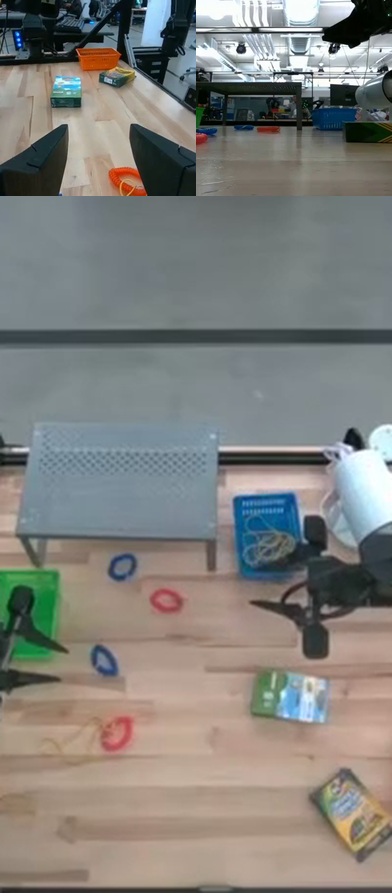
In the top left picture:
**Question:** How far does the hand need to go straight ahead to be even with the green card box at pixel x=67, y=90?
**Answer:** 12.9 in more.

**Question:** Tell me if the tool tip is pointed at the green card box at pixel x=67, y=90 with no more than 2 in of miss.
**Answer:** No.

